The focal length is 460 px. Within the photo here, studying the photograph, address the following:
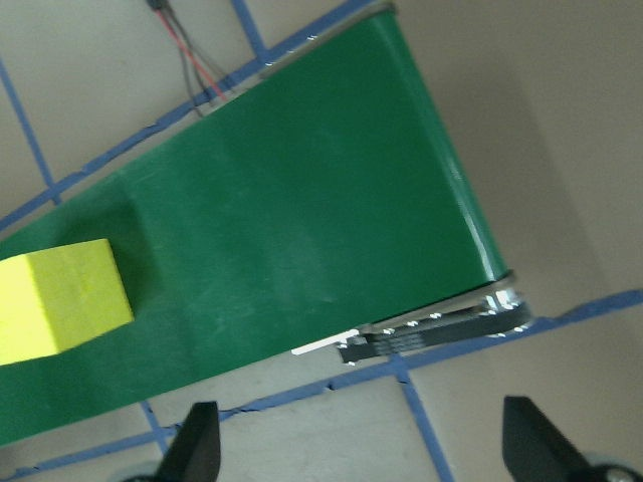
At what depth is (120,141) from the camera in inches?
15.69

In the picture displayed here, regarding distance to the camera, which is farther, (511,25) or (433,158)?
(511,25)

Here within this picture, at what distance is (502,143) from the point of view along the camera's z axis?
29.8 cm

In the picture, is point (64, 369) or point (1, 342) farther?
point (64, 369)

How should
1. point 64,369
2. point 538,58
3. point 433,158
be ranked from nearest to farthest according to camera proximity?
point 433,158, point 538,58, point 64,369

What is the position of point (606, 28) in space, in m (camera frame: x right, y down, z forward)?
(0.165, -0.125, 0.272)

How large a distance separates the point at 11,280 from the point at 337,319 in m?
0.197

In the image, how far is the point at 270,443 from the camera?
0.388 meters

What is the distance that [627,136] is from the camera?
0.904ft

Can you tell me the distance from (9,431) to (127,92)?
0.296 metres

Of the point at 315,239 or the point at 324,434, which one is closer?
the point at 315,239

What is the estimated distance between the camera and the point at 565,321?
0.985 ft

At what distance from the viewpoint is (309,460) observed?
378mm

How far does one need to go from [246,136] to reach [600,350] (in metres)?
0.259

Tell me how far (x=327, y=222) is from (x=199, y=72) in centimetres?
18.5

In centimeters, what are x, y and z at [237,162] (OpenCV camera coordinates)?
(-5.3, -4.7, 28.0)

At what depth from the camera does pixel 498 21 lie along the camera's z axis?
290mm

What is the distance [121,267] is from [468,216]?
0.231 meters

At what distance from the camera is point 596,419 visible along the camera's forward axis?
301 millimetres

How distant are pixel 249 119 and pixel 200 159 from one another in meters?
0.041

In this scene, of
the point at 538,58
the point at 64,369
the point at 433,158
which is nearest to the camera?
the point at 433,158

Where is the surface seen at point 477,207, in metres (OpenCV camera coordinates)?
(0.079, -0.017, 0.242)

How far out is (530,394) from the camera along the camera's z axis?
12.34 inches
